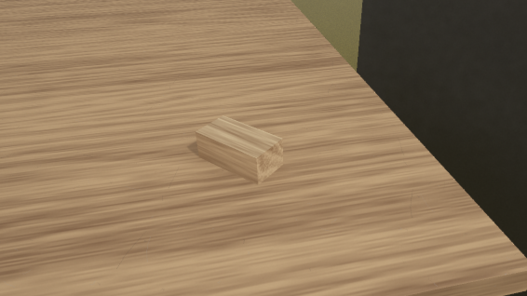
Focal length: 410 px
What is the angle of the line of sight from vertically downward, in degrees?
56

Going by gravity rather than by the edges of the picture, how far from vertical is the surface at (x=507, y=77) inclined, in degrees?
0

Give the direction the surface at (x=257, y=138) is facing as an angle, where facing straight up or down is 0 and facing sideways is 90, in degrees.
0

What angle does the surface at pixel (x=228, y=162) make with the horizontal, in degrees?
90

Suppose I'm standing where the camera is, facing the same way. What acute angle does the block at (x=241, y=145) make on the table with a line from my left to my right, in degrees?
39

